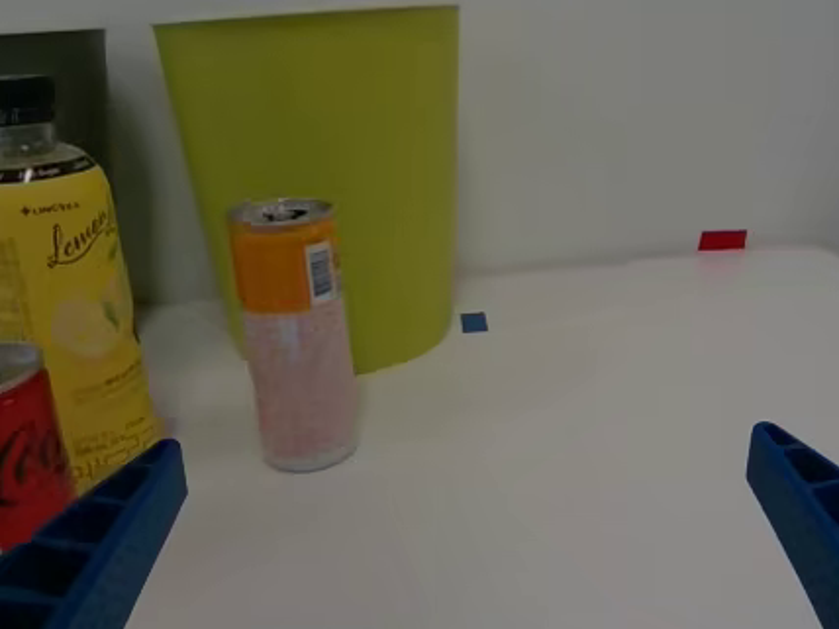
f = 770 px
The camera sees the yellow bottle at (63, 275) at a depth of 34.5cm.
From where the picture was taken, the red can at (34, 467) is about 28.2cm away.
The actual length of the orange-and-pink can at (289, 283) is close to 14.0cm.
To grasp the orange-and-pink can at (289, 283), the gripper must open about 4.9cm.
